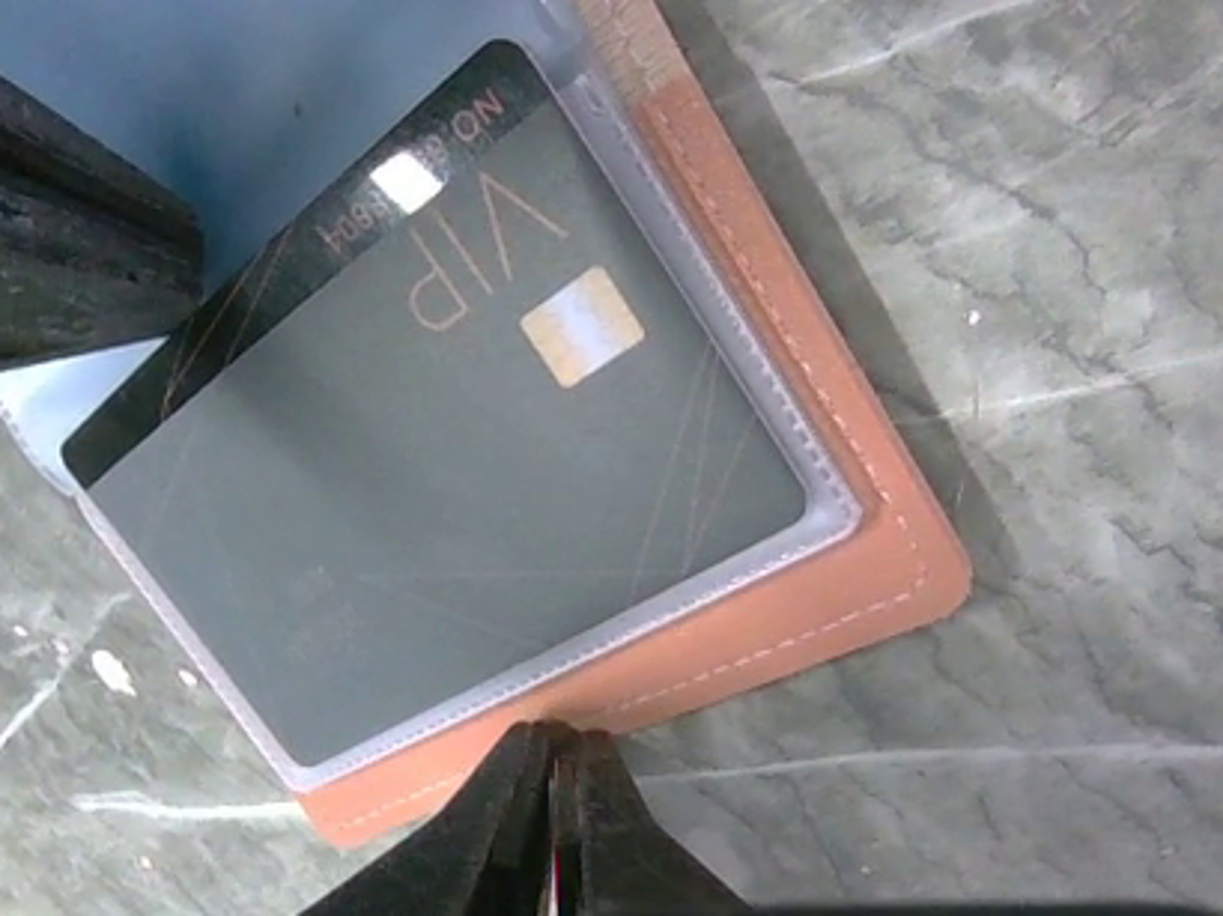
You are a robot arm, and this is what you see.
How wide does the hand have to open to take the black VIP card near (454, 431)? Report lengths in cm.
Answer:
About 5.8 centimeters across.
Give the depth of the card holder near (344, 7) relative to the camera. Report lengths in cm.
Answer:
11.7 centimeters or so.
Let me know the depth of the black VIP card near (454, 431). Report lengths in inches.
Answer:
Depth: 5.2 inches.
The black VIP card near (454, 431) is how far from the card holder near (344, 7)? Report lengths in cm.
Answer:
roughly 4.4 centimeters
